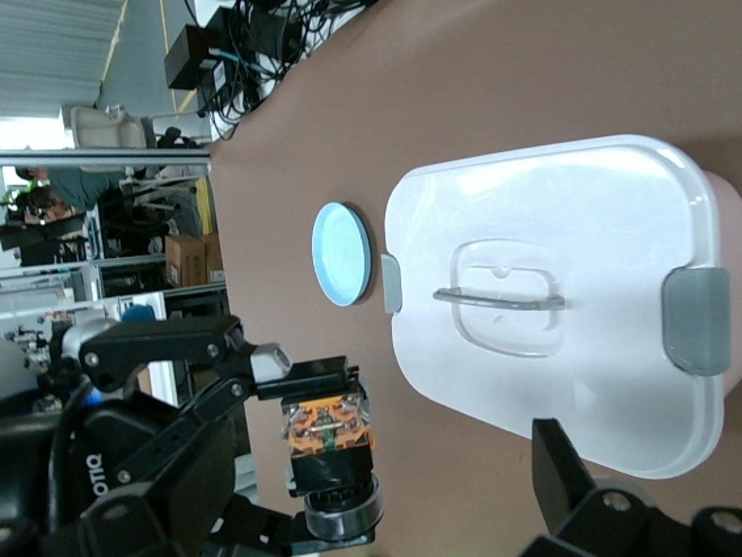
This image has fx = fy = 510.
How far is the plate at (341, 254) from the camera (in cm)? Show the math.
True size ≈ 18.2 cm
Edges: (341, 205), (341, 306)
Apparent size = 306 - 205 = 101 px
Depth = focal length × true size / apparent size = 510 × 18.2 / 101 = 91.9 cm
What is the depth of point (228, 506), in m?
0.304
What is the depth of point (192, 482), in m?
0.121
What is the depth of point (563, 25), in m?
0.527
